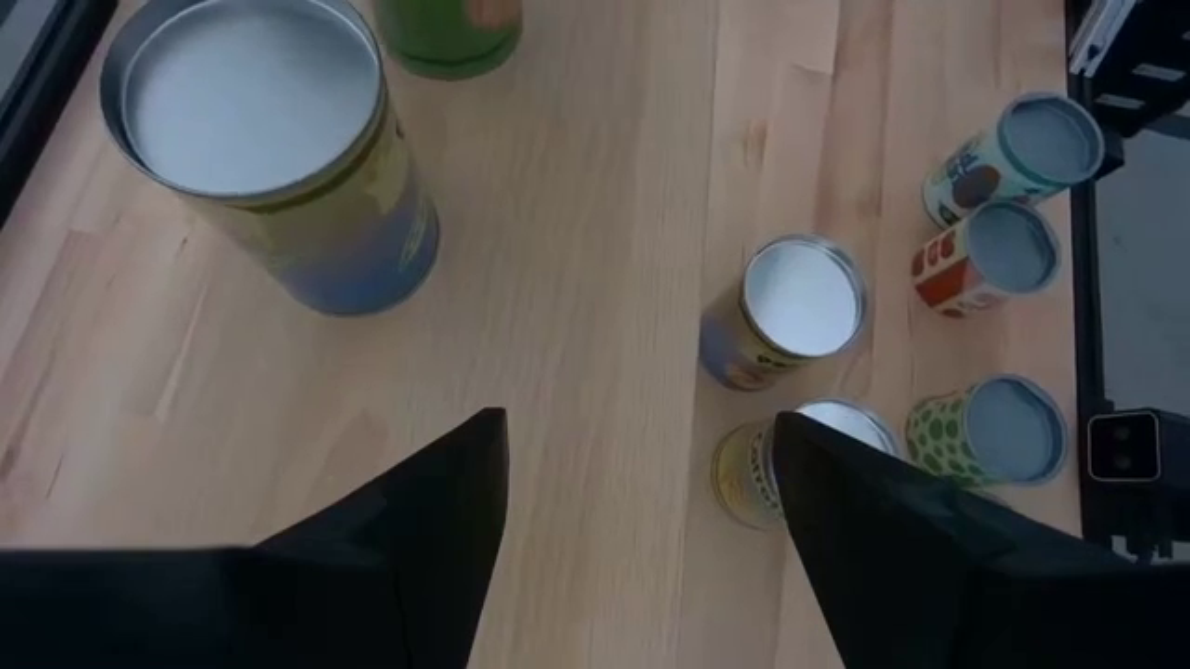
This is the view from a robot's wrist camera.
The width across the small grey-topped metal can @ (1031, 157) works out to 5.4 centimetres.
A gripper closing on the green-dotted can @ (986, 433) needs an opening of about 5.9 centimetres.
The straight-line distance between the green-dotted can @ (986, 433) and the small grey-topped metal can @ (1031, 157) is 17.4 centimetres.
